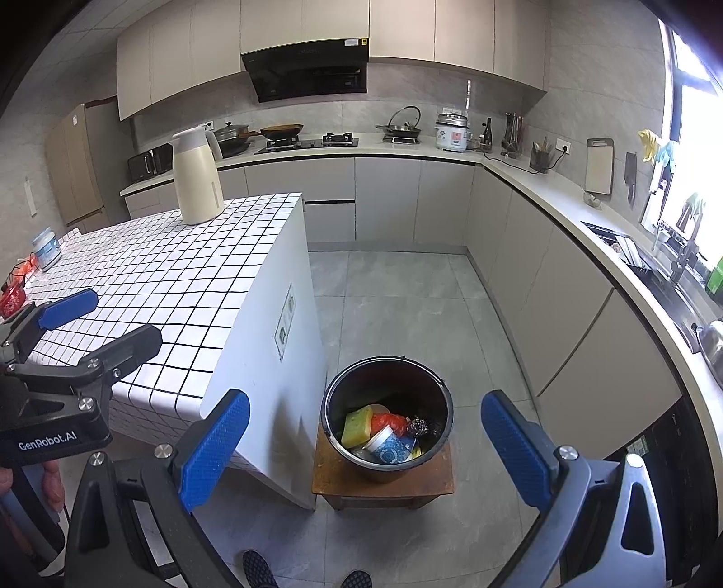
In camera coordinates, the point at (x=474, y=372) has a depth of 1.31 m.
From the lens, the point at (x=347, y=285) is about 1.80 m away.
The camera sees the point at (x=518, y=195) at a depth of 1.18 m.
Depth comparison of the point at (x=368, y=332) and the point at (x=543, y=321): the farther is the point at (x=368, y=332).
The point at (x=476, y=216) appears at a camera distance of 1.73 m.
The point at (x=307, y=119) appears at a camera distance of 1.82 m.
